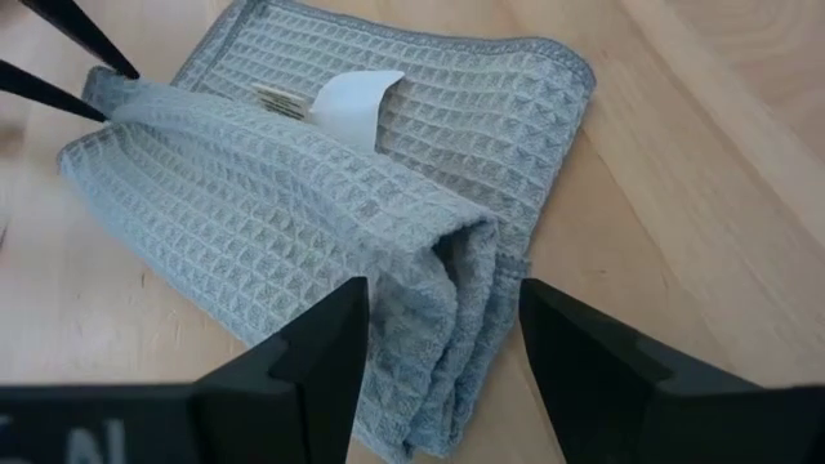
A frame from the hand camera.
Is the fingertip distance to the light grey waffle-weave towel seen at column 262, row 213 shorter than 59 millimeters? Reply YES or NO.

NO

